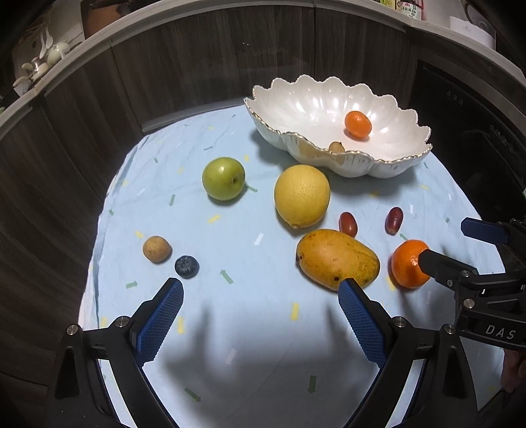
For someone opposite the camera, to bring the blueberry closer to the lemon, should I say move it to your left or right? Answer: Left
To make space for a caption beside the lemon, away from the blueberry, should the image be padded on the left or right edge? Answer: Right
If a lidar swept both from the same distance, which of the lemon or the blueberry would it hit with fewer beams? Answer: The blueberry
